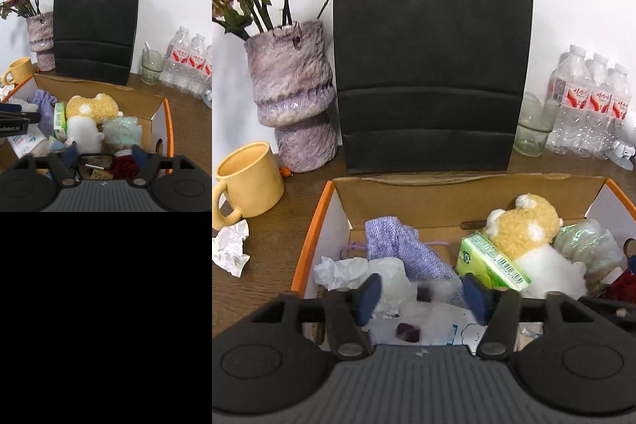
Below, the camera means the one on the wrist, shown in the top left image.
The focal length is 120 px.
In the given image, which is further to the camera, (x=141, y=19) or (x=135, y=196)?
(x=141, y=19)

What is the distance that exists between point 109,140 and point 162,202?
5.77 inches

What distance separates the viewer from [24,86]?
257mm

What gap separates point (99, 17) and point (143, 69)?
221 millimetres

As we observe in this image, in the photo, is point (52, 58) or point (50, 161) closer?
point (50, 161)

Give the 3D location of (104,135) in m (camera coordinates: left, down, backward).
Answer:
(0.003, 0.045, -0.186)

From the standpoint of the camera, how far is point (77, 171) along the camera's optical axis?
166 mm

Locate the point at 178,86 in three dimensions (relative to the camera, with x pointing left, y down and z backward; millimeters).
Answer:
(-267, -79, -386)

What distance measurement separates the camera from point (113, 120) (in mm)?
192

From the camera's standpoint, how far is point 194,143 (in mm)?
228

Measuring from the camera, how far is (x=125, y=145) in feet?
0.563

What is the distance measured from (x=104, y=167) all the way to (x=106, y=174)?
0.011m

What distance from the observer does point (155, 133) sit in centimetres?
22.0

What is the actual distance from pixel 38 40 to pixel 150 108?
42.1cm

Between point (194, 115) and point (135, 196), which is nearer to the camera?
point (135, 196)

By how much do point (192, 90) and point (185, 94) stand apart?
0.151ft

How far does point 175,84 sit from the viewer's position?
0.387 metres

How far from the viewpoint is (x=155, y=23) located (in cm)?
31.2

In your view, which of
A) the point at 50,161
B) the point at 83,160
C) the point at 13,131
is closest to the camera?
the point at 50,161

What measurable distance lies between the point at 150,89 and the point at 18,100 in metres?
0.378

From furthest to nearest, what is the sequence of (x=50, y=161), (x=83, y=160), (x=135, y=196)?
(x=83, y=160)
(x=50, y=161)
(x=135, y=196)

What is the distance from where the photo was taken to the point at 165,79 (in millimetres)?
391

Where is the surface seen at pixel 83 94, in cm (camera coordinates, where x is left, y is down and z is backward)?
(5.1, -2.6, -27.6)
